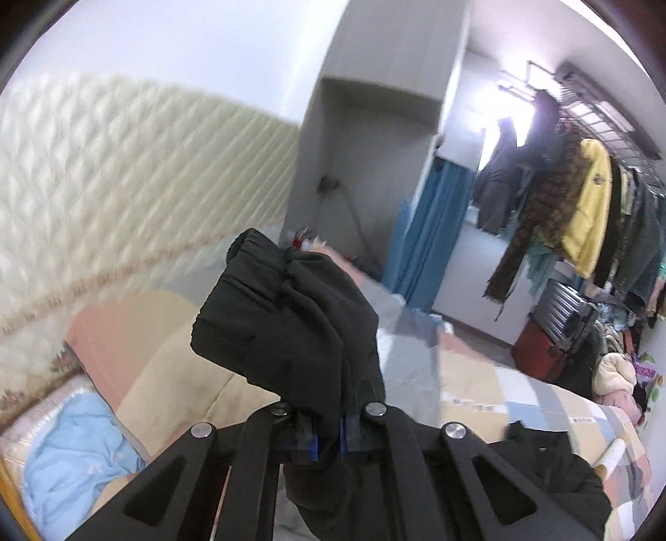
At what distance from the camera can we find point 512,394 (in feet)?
1.809

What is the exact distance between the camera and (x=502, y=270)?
44.41 inches

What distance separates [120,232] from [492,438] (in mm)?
849

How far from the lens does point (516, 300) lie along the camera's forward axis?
1.875 metres

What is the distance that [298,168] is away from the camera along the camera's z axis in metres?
0.917

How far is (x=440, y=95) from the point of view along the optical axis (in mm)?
669

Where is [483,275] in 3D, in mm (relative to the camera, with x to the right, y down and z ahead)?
(1280, 21, 1924)

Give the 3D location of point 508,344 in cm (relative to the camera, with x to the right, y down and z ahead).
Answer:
(168.9, 67.2, 197.7)

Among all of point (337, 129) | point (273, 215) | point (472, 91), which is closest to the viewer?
point (273, 215)

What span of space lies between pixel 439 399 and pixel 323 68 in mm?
1111

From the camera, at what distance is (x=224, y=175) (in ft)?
1.763

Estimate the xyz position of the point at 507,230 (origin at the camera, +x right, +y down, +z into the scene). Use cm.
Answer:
(103.4, -25.9, 126.9)

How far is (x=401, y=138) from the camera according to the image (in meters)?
1.067

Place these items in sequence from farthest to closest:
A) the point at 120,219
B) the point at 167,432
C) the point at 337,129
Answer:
the point at 337,129, the point at 120,219, the point at 167,432

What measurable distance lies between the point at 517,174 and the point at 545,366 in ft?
4.571

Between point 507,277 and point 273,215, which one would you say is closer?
point 273,215

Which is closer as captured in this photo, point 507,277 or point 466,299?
point 507,277

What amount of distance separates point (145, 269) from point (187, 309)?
13.0 centimetres

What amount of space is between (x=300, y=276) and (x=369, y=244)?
116.0 centimetres

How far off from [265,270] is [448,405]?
21.85 inches

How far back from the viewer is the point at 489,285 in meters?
1.195

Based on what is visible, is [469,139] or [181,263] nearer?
[181,263]

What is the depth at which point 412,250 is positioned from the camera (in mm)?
1929
